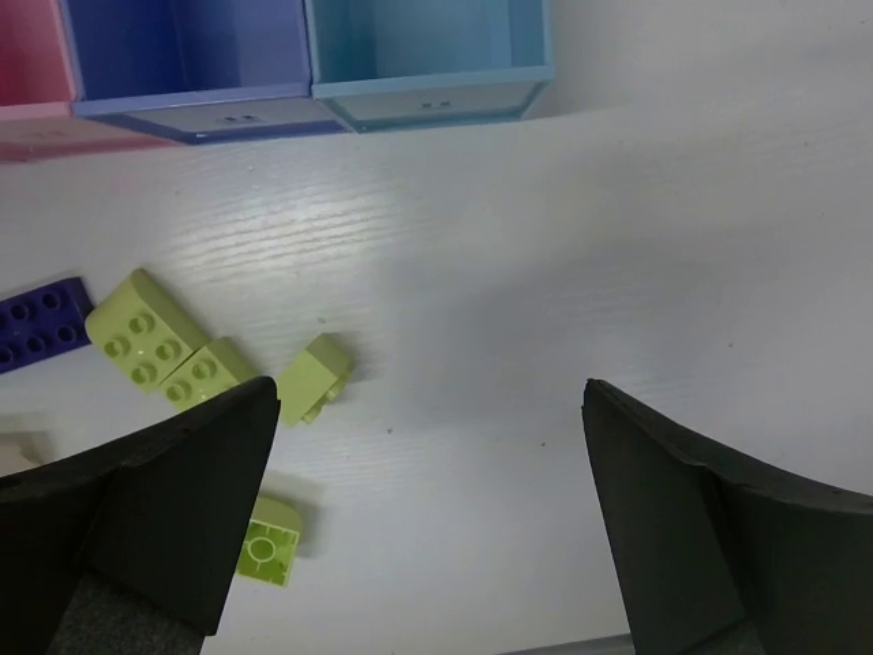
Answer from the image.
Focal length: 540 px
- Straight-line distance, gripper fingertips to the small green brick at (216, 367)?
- Around 13.0 centimetres to the small green brick at (216, 367).
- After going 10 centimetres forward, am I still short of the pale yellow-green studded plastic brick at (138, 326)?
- no
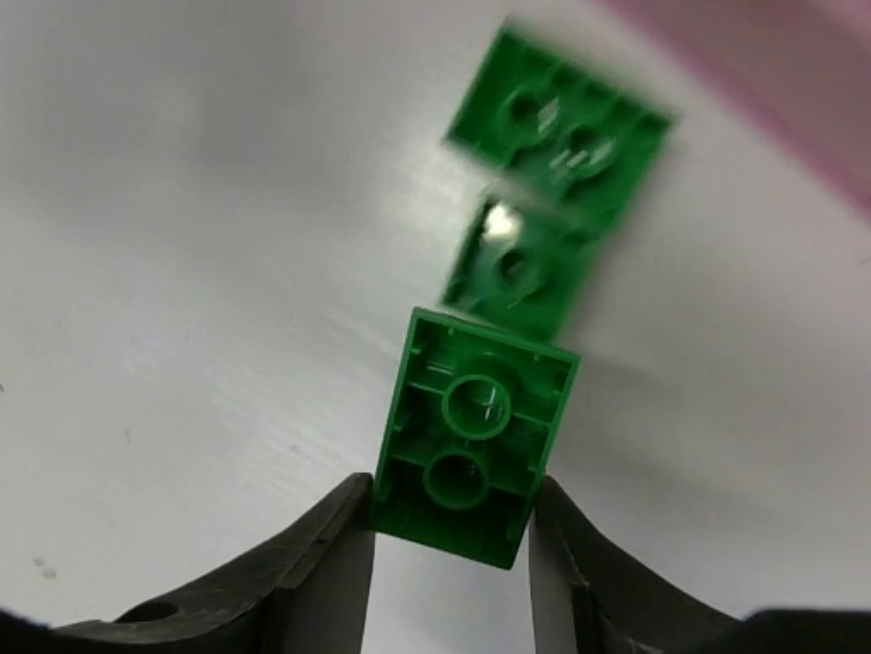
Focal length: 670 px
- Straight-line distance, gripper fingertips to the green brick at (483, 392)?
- Around 2.4 centimetres to the green brick at (483, 392).
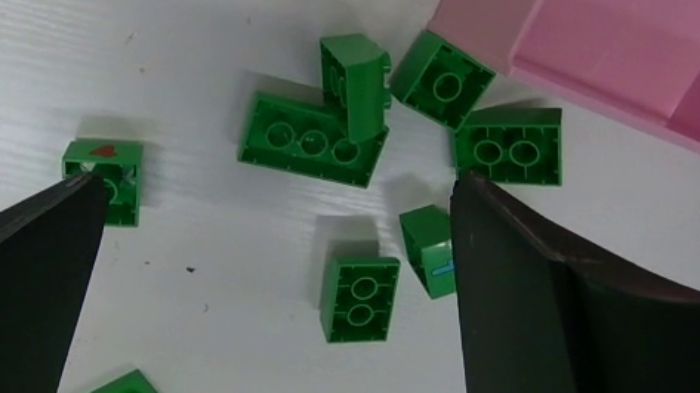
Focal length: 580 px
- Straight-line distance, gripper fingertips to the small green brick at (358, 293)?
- Around 15.8 centimetres to the small green brick at (358, 293).
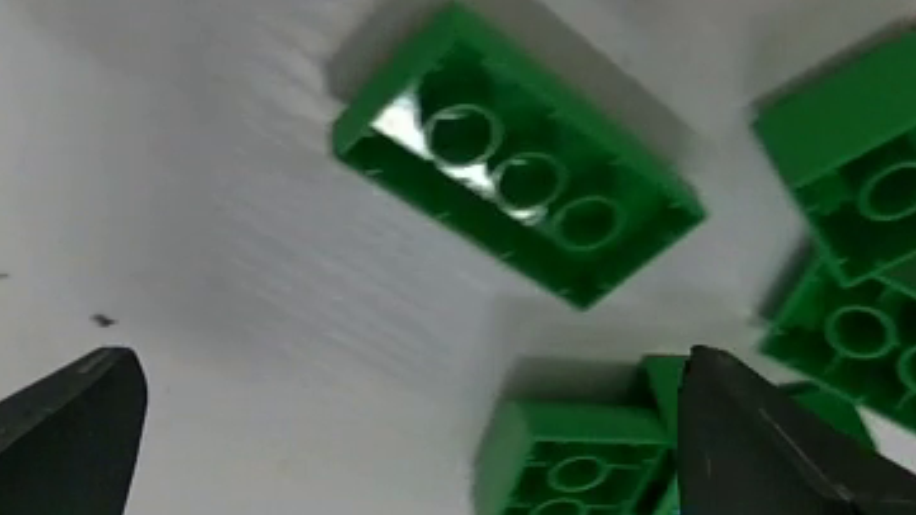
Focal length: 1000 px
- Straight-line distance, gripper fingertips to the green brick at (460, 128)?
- Around 4.5 centimetres to the green brick at (460, 128).
